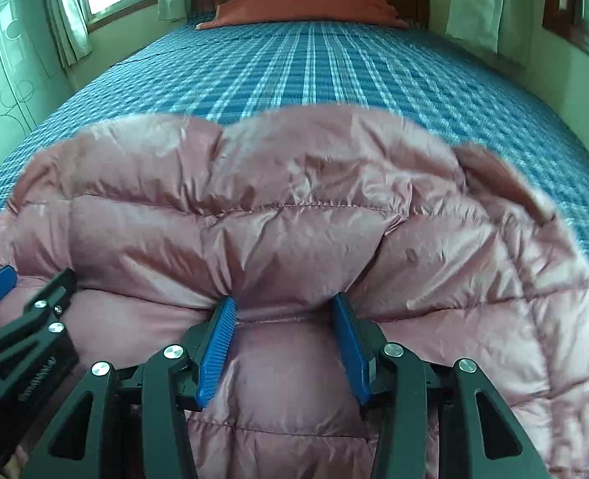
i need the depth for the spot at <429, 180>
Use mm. I'd estimate 137 mm.
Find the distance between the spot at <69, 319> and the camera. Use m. 0.100 m, roughly.
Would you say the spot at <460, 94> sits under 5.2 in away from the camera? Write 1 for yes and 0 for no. 0
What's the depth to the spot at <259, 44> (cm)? Close to 49.1 cm.
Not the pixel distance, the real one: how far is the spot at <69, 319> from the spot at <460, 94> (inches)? Roughly 20.8 in in a straight line.
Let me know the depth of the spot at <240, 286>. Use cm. Looks like 11.7 cm.
